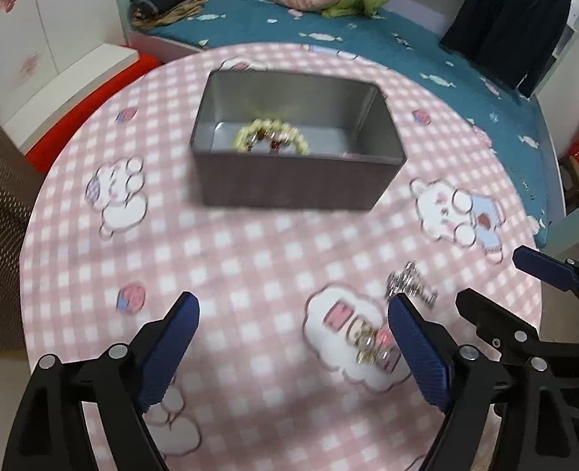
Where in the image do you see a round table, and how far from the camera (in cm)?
(248, 255), 20.2 cm

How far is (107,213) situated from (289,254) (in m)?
0.159

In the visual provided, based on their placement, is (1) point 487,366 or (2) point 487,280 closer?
(1) point 487,366

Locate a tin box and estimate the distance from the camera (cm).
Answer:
[297, 144], 24.4 cm

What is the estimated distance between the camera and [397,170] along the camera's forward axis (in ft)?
0.581

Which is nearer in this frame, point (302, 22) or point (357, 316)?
point (357, 316)

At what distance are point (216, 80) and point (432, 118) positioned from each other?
27.1 centimetres

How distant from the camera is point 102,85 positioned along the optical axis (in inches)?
29.22

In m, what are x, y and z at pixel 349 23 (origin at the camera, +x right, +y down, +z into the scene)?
(0.278, -0.982, 0.986)

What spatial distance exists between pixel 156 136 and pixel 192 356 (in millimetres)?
203

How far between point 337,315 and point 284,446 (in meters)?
0.104

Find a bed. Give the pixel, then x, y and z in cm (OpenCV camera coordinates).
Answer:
(383, 44), at (40.0, -80.9, 92.4)

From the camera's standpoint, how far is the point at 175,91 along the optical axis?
0.874 feet

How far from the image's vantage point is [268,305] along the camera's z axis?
0.618ft

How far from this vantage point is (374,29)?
3.271ft

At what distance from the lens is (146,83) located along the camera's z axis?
26.8cm

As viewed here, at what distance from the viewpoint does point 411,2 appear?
1.069m

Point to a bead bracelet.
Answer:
(271,136)

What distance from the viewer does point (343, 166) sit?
0.562 ft

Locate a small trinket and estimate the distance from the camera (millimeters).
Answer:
(372, 343), 185 millimeters

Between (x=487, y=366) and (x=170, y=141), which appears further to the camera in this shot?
(x=170, y=141)

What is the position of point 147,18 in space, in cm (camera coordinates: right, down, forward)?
(-60.1, -89.2, 76.5)
